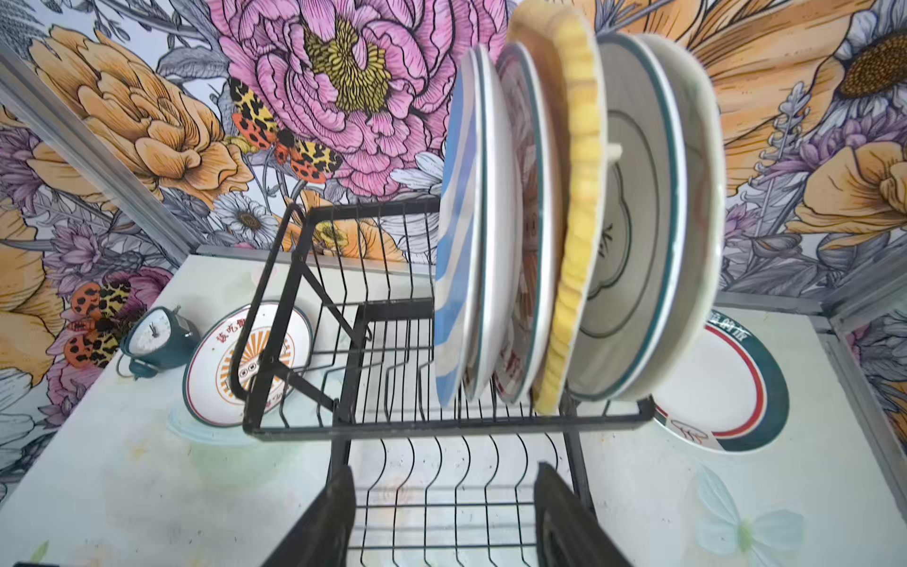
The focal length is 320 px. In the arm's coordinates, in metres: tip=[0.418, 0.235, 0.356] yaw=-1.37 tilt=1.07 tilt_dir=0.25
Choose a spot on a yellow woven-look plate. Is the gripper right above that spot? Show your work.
Yellow woven-look plate: at (549, 28)
Going straight down, the gripper lands at: (469, 518)
Error right in the image ≈ 0.048 m
Error up in the image ≈ 0.134 m
Image right, in the arm's axes = (cos(yaw), sin(yaw)) = (cos(-1.37), sin(-1.37)) = (0.199, -0.980)
Image up, in the arm's axes = (-sin(yaw), cos(yaw)) = (0.980, 0.199)
Move = error right * image right + error up * image up = 0.048 * (0.199, -0.980) + 0.134 * (0.980, 0.199) = (0.141, -0.020) m
Target = tip + move = (0.418, 0.235) + (0.141, -0.020) = (0.559, 0.215) m
Distance to move = sqrt(0.141^2 + (-0.020)^2) = 0.142 m
Lined up (within 0.02 m)? 0.142 >= 0.02, so no
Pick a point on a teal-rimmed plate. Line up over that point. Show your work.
Teal-rimmed plate: at (546, 207)
Going straight down, the gripper lands at: (469, 518)
Error right in the image ≈ 0.041 m
Error up in the image ≈ 0.078 m
Image right, in the arm's axes = (cos(yaw), sin(yaw)) = (cos(-1.37), sin(-1.37)) = (0.199, -0.980)
Image up, in the arm's axes = (-sin(yaw), cos(yaw)) = (0.980, 0.199)
Move = error right * image right + error up * image up = 0.041 * (0.199, -0.980) + 0.078 * (0.980, 0.199) = (0.085, -0.025) m
Target = tip + move = (0.418, 0.235) + (0.085, -0.025) = (0.503, 0.210) m
Distance to move = sqrt(0.085^2 + (-0.025)^2) = 0.089 m
Already lined up (within 0.02 m)? 0.089 >= 0.02, so no
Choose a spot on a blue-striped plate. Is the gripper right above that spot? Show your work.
Blue-striped plate: at (464, 264)
Going straight down, the gripper lands at: (469, 518)
Error right in the image ≈ 0.010 m
Error up in the image ≈ 0.071 m
Image right, in the arm's axes = (cos(yaw), sin(yaw)) = (cos(-1.37), sin(-1.37)) = (0.199, -0.980)
Image up, in the arm's axes = (-sin(yaw), cos(yaw)) = (0.980, 0.199)
Move = error right * image right + error up * image up = 0.010 * (0.199, -0.980) + 0.071 * (0.980, 0.199) = (0.072, 0.004) m
Target = tip + move = (0.418, 0.235) + (0.072, 0.004) = (0.490, 0.239) m
Distance to move = sqrt(0.072^2 + 0.004^2) = 0.072 m
Lined up (within 0.02 m)? 0.072 >= 0.02, so no
